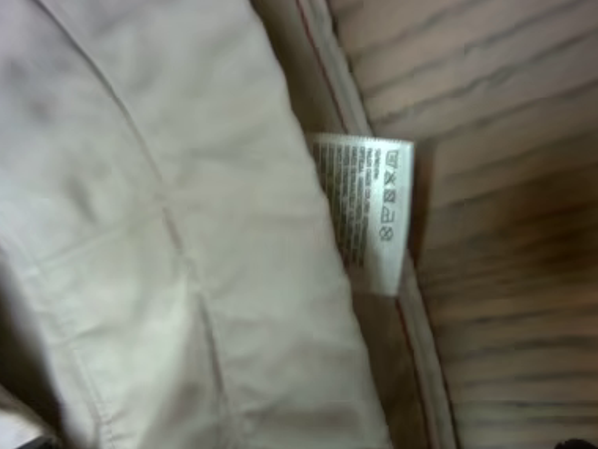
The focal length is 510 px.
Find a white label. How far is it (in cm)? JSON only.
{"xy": [364, 164], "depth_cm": 14.1}
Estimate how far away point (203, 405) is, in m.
0.171
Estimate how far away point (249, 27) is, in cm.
13.8
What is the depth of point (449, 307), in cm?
14.4
